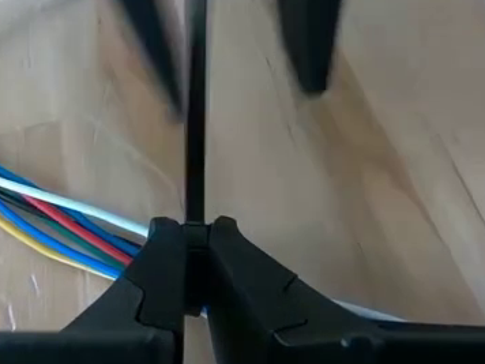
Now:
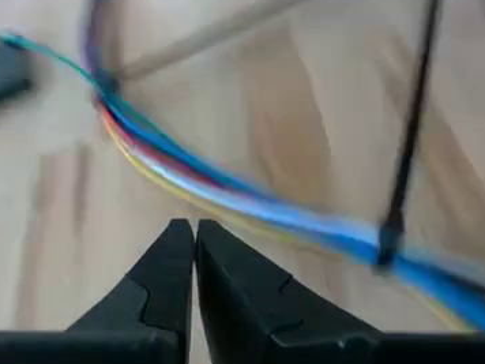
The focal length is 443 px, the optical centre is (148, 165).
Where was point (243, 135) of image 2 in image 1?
[85, 44]
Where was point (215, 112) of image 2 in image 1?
[55, 21]
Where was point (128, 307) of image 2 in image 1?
on the gripper
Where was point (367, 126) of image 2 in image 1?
[223, 19]
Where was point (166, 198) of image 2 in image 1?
out of view
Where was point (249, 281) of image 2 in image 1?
on the gripper
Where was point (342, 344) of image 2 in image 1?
on the gripper
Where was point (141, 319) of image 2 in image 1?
on the gripper
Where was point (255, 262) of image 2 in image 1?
on the gripper
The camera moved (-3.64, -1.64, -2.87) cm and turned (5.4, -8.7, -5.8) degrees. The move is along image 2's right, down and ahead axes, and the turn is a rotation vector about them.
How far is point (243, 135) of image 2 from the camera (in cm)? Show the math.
In image 1: (85, 44)
Lens distortion: small
Without the rotation = (85, 44) rotated by (-5.4, 8.7, 5.8) degrees = (163, 86)
Parallax in x = 163 - 243 = -80 px
Pixels from centre = 163 - 148 = 15 px
Depth = (focal length · move right - pixels from centre · move ahead) / parallax = (443 · (-3.64) - 15 · (-2.87)) / (-80) = (-1612.52 - (-43.05)) / (-80) = -1569.47 / (-80) = 19.6 cm
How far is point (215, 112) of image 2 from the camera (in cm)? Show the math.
In image 1: (55, 21)
Lens distortion: small
Without the rotation = (55, 21) rotated by (-5.4, 8.7, 5.8) degrees = (137, 63)
Parallax in x = 137 - 215 = -78 px
Pixels from centre = 137 - 148 = -11 px
Depth = (focal length · move right - pixels from centre · move ahead) / parallax = (443 · (-3.64) - (-11) · (-2.87)) / (-78) = (-1612.52 - 31.57) / (-78) = -1644.09 / (-78) = 21.1 cm
